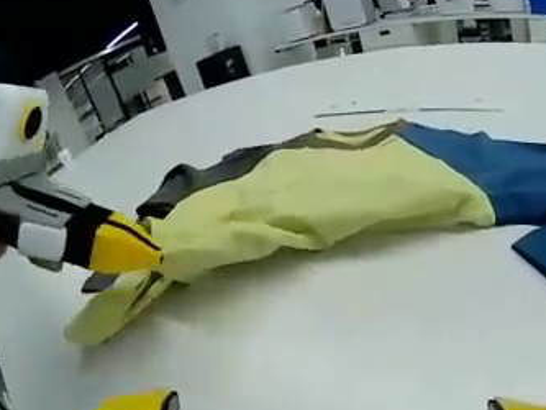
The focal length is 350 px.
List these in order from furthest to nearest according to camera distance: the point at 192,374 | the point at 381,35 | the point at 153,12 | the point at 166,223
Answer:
the point at 153,12 > the point at 381,35 > the point at 166,223 > the point at 192,374

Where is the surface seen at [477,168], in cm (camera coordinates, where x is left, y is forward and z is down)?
(-17.8, 26.5, -3.6)

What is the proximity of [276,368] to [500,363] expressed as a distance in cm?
12.1

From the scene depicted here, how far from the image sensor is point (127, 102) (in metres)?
5.722

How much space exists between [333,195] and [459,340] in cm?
14.8

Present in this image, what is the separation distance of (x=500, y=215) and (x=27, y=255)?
31.2 centimetres

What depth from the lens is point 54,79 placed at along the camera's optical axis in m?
5.069

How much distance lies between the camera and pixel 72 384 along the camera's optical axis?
22.3 cm

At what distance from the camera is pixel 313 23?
2.410 metres

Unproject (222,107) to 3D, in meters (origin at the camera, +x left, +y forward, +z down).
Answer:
(0.146, 0.931, -0.271)

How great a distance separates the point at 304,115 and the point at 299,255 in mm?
377

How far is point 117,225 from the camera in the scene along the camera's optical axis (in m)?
0.212

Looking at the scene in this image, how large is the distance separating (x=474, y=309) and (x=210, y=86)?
9.815ft

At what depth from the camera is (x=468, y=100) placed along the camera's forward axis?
41.7cm

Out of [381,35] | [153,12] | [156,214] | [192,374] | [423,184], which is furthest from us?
[153,12]

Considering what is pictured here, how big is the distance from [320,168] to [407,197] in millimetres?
140

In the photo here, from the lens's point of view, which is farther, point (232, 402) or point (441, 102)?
point (441, 102)

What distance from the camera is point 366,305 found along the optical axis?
192mm

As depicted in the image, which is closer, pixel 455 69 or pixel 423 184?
pixel 423 184

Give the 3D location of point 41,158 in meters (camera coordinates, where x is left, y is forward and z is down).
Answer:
(0.182, 0.226, -0.041)

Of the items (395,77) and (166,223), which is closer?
(166,223)

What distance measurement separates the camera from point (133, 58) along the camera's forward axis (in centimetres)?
545.4

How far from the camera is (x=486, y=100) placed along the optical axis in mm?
401
